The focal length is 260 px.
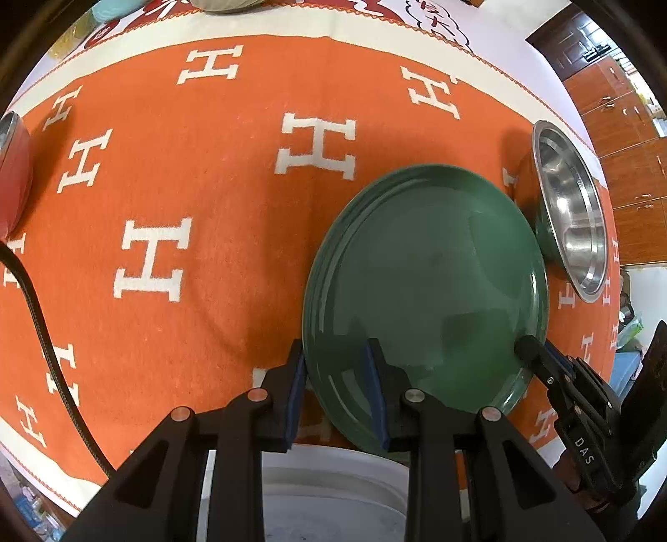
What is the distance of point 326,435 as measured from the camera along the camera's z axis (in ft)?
0.409

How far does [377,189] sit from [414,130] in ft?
0.243

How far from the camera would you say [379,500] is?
10.3 centimetres

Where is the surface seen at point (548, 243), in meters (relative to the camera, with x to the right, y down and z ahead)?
(0.141, -0.025, 0.122)

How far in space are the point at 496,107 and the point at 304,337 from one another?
0.266 meters

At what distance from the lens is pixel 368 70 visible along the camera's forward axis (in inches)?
5.53

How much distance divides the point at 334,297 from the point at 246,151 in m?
0.091

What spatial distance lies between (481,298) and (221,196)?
15.7cm

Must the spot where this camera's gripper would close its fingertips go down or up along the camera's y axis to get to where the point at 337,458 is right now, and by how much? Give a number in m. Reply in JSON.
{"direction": "down", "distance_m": 0.051}

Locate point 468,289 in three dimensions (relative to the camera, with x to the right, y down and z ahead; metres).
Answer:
(0.079, 0.004, 0.134)

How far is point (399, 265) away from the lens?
0.125 meters

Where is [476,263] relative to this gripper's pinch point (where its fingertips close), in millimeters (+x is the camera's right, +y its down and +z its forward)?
(86, -46, 4)

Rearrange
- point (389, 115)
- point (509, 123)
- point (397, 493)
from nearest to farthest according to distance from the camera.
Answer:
point (397, 493) < point (389, 115) < point (509, 123)

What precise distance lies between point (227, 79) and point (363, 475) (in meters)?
0.250

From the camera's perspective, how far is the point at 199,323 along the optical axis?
0.114 metres

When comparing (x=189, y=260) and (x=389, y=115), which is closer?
(x=189, y=260)

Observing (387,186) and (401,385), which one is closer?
(401,385)

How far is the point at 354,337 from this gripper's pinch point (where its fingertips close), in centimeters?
1.8

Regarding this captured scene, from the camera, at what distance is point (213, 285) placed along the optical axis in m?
0.116

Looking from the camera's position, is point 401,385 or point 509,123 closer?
point 401,385

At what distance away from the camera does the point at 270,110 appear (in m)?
0.125

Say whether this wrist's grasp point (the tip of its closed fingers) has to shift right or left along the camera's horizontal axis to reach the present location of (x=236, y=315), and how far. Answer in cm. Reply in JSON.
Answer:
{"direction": "left", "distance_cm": 4.6}

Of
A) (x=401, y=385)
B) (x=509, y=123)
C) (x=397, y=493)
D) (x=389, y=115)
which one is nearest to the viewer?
(x=401, y=385)

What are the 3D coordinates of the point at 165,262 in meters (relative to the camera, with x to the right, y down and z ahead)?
(-0.085, -0.011, 0.111)

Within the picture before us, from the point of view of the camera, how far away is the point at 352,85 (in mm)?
137

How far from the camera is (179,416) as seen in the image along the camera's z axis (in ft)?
0.204

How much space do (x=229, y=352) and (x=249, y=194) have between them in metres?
0.080
